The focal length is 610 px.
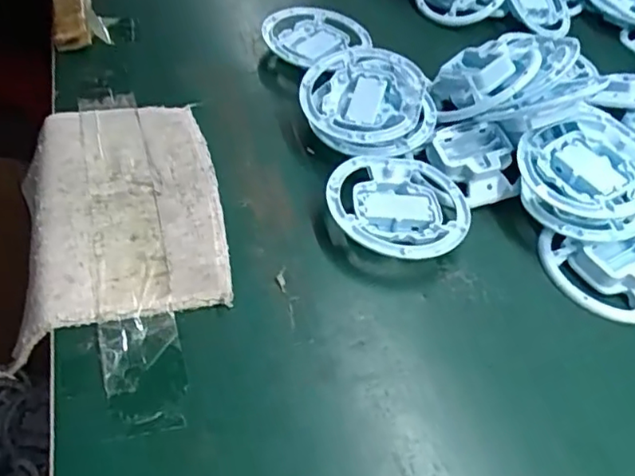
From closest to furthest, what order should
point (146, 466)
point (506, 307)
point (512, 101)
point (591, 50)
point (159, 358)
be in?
point (146, 466), point (159, 358), point (506, 307), point (512, 101), point (591, 50)

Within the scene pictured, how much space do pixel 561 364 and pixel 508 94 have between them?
0.712 ft

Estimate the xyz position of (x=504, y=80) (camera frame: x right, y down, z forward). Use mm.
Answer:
(155, -130, 507)

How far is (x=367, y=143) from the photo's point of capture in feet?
1.598

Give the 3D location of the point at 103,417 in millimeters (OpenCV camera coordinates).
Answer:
(-116, 97, 332)

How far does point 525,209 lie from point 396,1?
1.393 feet

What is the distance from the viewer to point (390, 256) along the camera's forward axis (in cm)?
43.2

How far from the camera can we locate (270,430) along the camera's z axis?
340 millimetres

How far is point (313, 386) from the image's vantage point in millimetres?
362

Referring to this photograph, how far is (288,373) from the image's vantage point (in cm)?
36.6

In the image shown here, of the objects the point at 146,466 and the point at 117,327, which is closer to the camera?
the point at 146,466

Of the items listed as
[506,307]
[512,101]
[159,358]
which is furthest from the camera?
[512,101]

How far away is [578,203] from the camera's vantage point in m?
0.460

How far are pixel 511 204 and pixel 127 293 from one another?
30.3cm

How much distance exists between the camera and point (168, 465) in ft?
1.055

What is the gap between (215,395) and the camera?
349mm

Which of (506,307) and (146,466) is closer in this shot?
(146,466)

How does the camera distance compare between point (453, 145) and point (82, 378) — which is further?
point (453, 145)

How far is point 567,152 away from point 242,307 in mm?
290

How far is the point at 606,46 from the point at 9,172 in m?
0.737

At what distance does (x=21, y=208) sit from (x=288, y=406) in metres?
0.528

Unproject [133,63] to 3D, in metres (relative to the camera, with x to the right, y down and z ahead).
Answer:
(-0.185, -0.175, 0.617)

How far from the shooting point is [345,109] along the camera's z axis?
517 mm
